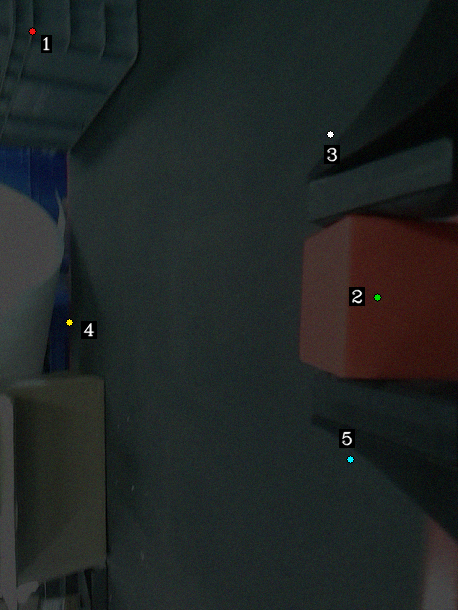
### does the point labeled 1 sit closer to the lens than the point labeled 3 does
nope

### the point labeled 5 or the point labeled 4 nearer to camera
the point labeled 5

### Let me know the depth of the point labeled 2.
92 millimeters

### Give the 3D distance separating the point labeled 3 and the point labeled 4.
1129 millimeters

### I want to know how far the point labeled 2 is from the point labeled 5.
421 millimeters

